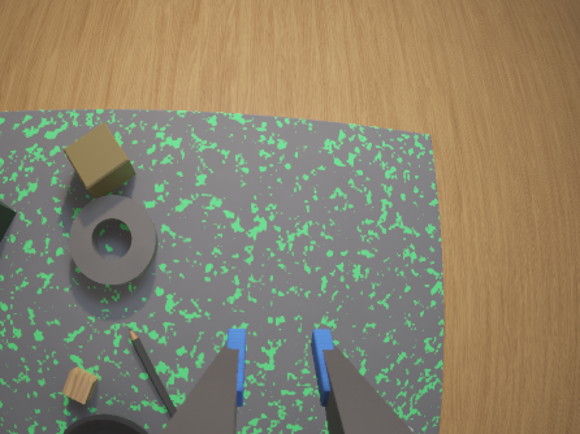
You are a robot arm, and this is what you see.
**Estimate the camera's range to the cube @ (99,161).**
It's 10.1 inches away.

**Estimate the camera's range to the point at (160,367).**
It's 10.8 inches away.

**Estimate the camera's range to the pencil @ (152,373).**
It's 10.5 inches away.

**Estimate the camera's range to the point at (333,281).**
It's 12.7 inches away.

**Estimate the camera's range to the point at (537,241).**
It's 57.4 inches away.

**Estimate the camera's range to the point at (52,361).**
It's 10.0 inches away.

